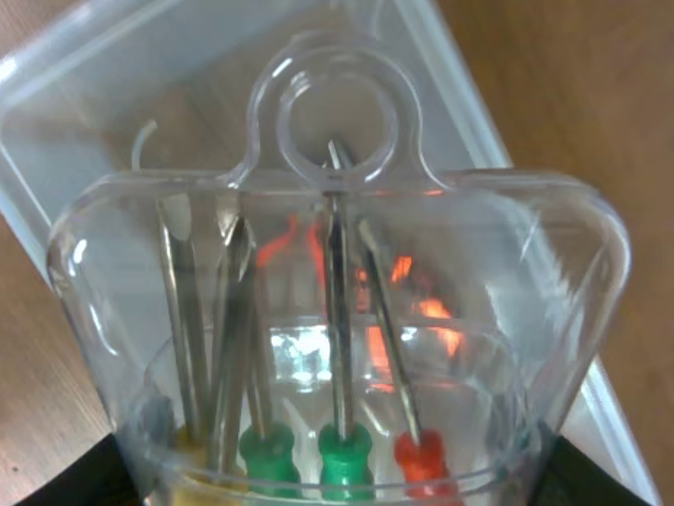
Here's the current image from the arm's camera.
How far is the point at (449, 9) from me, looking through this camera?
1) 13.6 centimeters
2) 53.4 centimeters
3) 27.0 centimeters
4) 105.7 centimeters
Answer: 3) 27.0 centimeters
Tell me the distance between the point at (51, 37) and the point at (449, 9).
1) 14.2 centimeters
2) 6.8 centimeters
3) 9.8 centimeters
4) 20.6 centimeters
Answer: 4) 20.6 centimeters
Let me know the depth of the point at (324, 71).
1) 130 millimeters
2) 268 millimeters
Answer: 2) 268 millimeters
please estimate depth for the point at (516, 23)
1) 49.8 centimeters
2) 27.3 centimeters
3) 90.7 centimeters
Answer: 2) 27.3 centimeters
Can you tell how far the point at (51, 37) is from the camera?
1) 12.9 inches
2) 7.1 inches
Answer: 2) 7.1 inches
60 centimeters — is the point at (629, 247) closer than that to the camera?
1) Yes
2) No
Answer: 1) Yes
